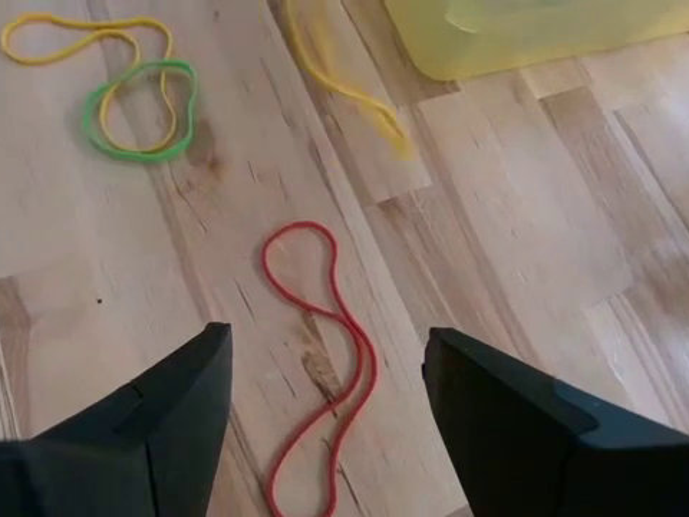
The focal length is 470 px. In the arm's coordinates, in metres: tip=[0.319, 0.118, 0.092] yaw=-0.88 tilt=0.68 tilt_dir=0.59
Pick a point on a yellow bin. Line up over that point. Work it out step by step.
Yellow bin: at (468, 36)
Spot straight below the gripper: (295, 374)
Gap right in the picture ≈ 0.081 m
Gap up in the picture ≈ 0.156 m
Picture right, in the arm's axes = (cos(yaw), sin(yaw)) = (cos(-0.88), sin(-0.88)) = (0.637, -0.771)
Picture up, in the arm's axes = (-sin(yaw), cos(yaw)) = (0.771, 0.637)
Move = gap right × picture right + gap up × picture up = 0.081 × (0.637, -0.771) + 0.156 × (0.771, 0.637) = (0.172, 0.037) m
Target = tip + move = (0.319, 0.118) + (0.172, 0.037) = (0.491, 0.155) m
Distance to move = √(0.172² + 0.037²) = 0.176 m
Lined up before the move (within 0.02 m)? 0.176 ≥ 0.02, so no
